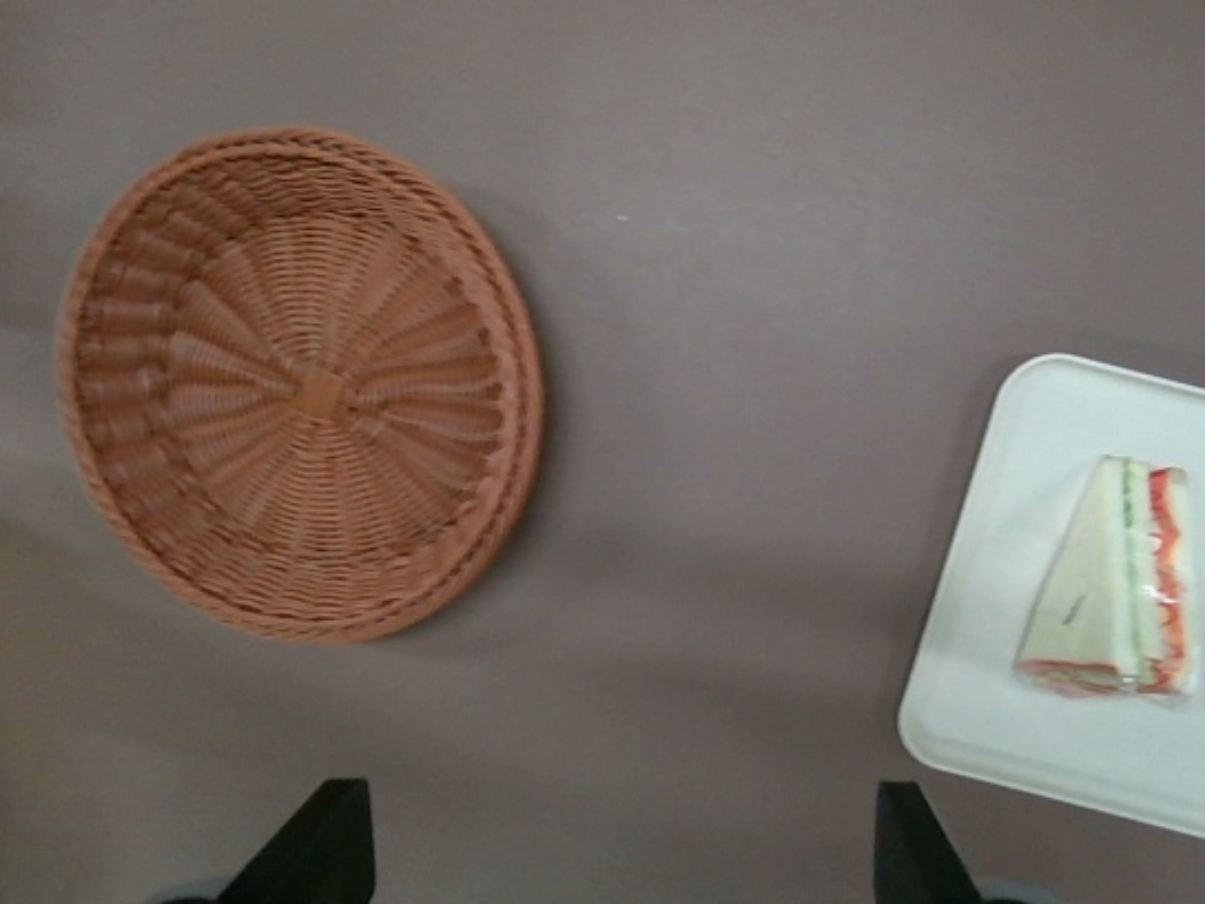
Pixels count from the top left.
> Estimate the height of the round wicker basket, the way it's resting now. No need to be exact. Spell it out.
fifty-seven millimetres
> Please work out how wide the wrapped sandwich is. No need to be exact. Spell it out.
seventy-eight millimetres
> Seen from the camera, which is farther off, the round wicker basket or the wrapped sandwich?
the round wicker basket
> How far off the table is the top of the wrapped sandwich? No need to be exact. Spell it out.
one hundred seven millimetres
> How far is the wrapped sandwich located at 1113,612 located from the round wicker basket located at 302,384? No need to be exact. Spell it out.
four hundred eighty-eight millimetres
